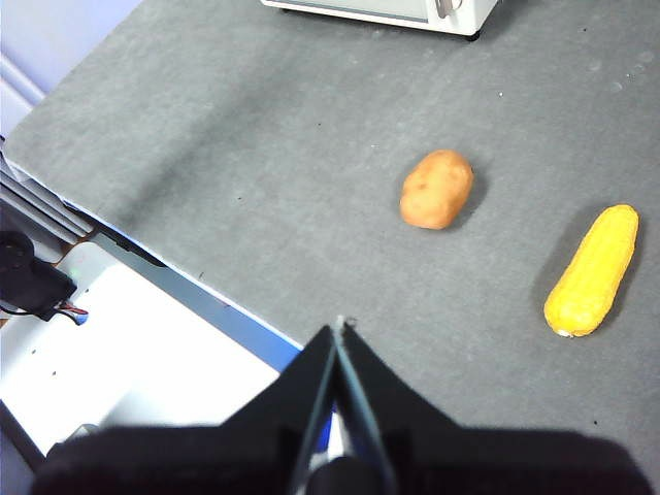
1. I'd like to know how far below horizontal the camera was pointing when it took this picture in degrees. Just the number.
56
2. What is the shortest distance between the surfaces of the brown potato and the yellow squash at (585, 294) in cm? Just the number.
10.8
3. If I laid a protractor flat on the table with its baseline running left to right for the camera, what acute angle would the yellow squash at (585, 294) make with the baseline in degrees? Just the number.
51
